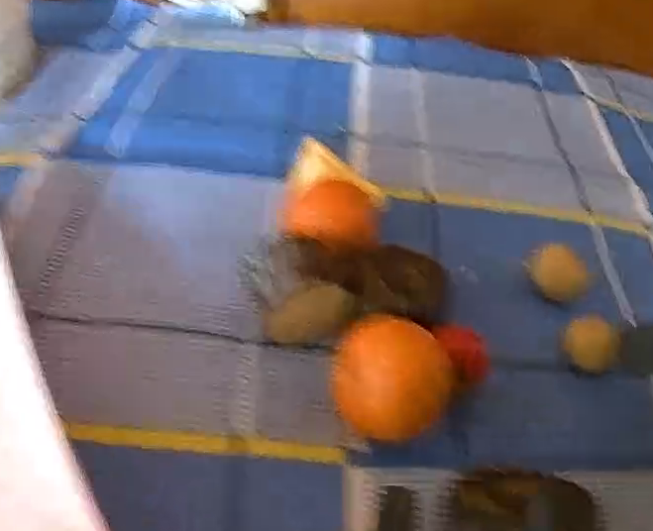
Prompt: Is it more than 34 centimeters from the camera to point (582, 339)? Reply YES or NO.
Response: NO

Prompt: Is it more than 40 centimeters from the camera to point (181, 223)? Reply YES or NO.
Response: NO

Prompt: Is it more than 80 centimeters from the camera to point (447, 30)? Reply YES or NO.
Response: NO

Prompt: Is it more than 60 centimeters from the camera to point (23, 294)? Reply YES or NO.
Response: NO

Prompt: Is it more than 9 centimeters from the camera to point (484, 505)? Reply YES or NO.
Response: YES

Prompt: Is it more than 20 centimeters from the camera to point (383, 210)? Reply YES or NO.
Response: YES

